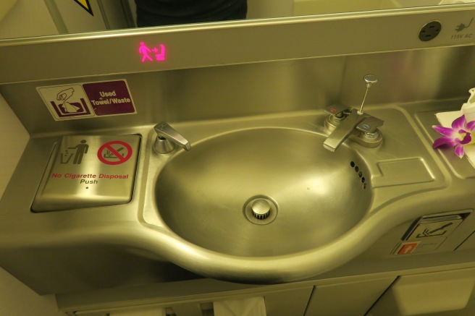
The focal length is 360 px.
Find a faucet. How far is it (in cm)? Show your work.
Position in the image: (352, 124)
Opposite edges: (327, 149), (376, 79)
Span in pixels = √((376 − 327)² + (149 − 79)²) = 85 px
Actual span ≈ 11.8 cm
Depth = focal length × actual span / span in pixels = 360 × 11.8 / 85 = 50.0 cm
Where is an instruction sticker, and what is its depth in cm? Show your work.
Position in the image: (87, 100)
Opposite edges: (43, 100), (131, 99)
Span in pixels = √((131 − 43)² + (100 − 99)²) = 88 px
Actual span ≈ 12.4 cm
Depth = focal length × actual span / span in pixels = 360 × 12.4 / 88 = 50.7 cm
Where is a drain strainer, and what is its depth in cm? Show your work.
Position in the image: (261, 210)
Opposite edges: (244, 208), (276, 212)
Span in pixels = √((276 − 244)² + (212 − 208)²) = 32 px
Actual span ≈ 4.7 cm
Depth = focal length × actual span / span in pixels = 360 × 4.7 / 32 = 52.9 cm
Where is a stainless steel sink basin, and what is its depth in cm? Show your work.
Position in the image: (279, 196)
Opposite edges: (142, 215), (439, 174)
Span in pixels = √((439 − 142)² + (215 − 174)²) = 300 px
Actual span ≈ 42.0 cm
Depth = focal length × actual span / span in pixels = 360 × 42.0 / 300 = 50.4 cm
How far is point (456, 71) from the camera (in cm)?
52.4
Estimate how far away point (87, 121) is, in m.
0.526
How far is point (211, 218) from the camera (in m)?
0.502
